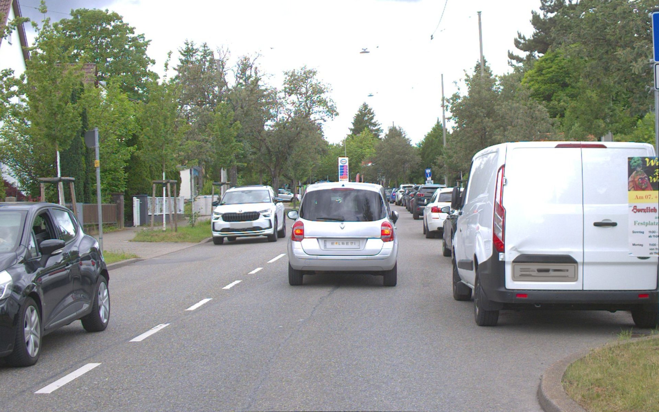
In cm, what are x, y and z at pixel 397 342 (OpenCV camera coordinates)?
(70, 138, 1164)

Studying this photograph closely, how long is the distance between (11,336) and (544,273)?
208 inches

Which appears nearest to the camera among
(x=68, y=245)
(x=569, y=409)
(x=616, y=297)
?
(x=569, y=409)

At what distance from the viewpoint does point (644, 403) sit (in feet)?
25.5

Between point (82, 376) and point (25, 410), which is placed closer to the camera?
point (25, 410)

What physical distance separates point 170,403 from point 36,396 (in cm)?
103

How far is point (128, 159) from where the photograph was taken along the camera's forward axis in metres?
43.1

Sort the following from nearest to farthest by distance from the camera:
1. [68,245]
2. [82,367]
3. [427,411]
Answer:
[427,411]
[82,367]
[68,245]

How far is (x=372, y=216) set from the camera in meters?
16.8

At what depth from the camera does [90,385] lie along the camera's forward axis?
9115mm

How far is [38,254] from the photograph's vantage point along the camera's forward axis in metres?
10.8

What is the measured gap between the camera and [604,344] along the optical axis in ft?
37.5

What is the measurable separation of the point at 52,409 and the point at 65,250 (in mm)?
2977

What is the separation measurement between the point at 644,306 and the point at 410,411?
4.55 meters

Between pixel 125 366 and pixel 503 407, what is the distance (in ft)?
11.2

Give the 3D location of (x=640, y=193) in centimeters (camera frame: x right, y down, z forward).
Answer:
(265, -7, 994)

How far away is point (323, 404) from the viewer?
8350 millimetres

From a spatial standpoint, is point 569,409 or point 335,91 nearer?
point 569,409

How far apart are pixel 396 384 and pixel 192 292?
29.4 feet

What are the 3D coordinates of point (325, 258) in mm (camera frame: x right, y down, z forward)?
(-28, 801, 16826)

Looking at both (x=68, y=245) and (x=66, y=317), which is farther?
(x=68, y=245)

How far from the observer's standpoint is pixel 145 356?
1064 centimetres

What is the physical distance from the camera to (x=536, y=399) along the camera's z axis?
28.0ft
